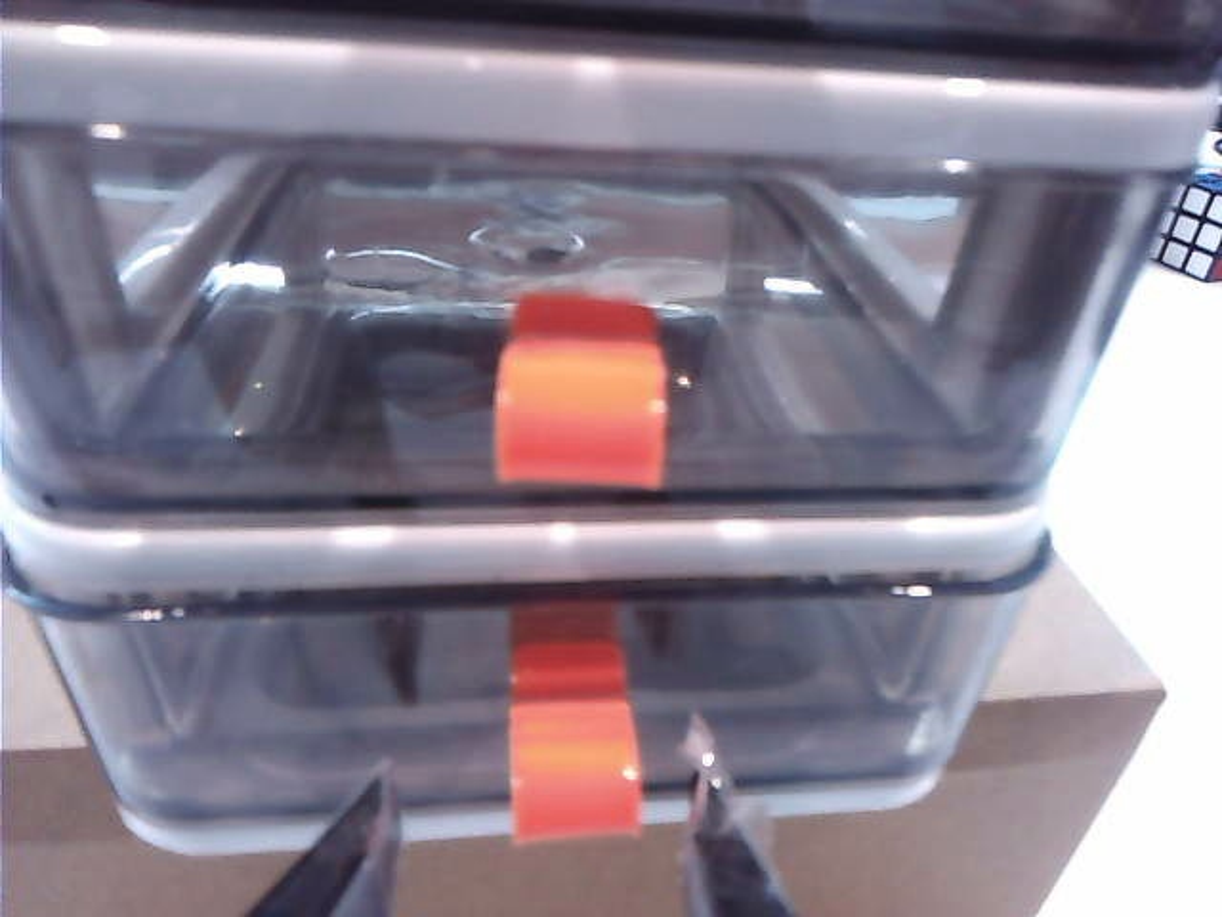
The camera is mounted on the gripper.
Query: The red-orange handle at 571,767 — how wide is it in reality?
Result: 17 mm
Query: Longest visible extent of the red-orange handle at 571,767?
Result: 30 mm
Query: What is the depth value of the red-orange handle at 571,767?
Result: 112 mm
